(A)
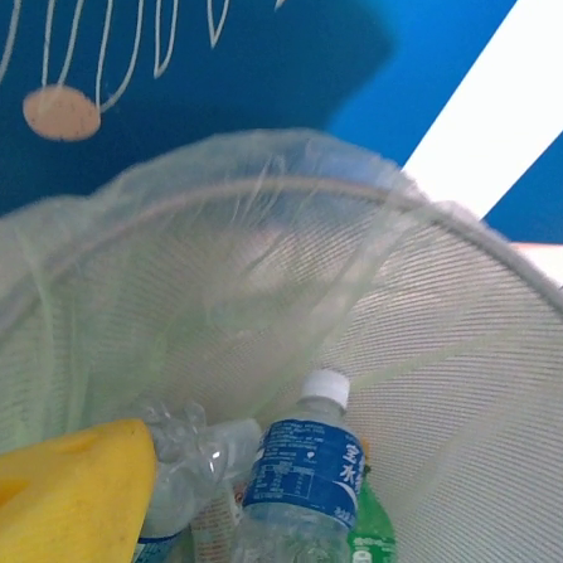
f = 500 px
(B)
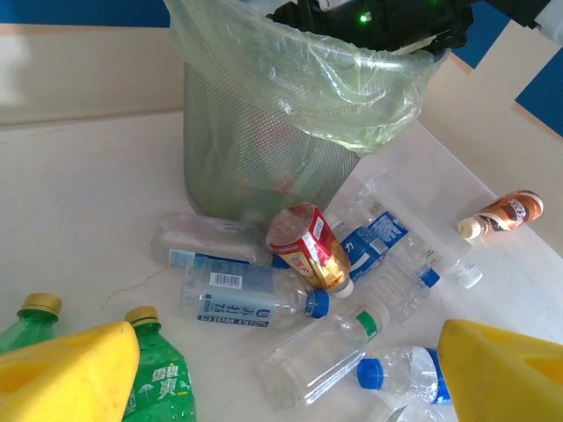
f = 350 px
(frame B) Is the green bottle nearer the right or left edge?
left
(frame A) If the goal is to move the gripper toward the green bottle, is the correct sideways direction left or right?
right
